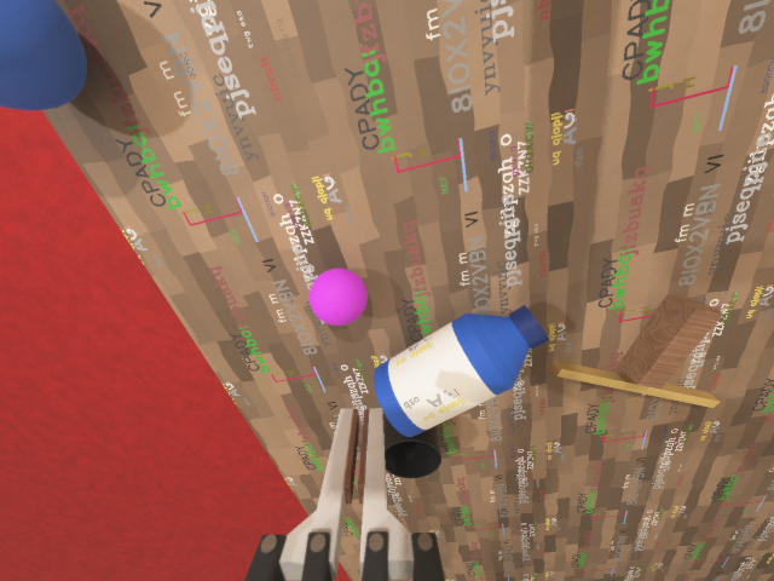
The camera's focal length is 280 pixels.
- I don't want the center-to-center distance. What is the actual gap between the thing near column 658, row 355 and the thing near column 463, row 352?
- ~103 mm
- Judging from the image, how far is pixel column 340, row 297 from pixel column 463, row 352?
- ~93 mm
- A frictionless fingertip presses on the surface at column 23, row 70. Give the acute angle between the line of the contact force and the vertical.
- ~63°
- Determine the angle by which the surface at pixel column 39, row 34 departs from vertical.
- ~13°
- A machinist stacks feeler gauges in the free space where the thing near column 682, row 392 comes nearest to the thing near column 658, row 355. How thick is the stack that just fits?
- ~9 mm
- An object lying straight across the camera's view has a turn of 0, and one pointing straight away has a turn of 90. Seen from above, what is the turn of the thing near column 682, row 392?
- ~13°
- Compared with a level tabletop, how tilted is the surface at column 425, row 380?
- ~44°
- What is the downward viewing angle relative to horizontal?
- ~64°
